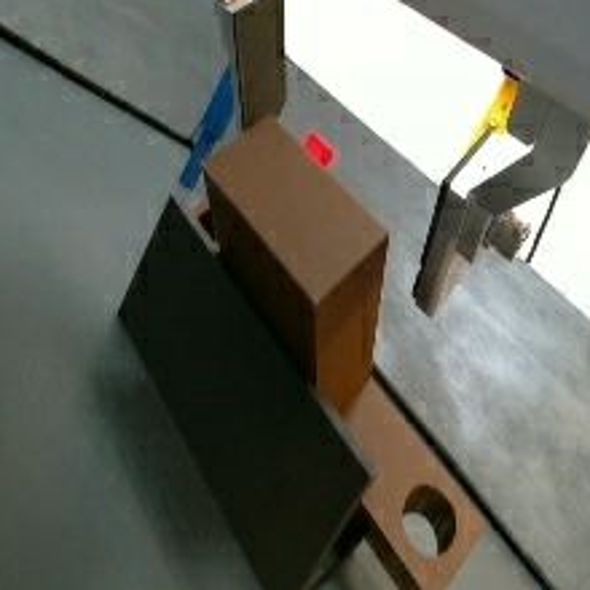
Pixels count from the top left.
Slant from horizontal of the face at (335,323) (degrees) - 90°
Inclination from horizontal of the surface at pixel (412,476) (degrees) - 49°
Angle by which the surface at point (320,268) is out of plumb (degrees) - 40°
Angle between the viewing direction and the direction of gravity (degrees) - 75°
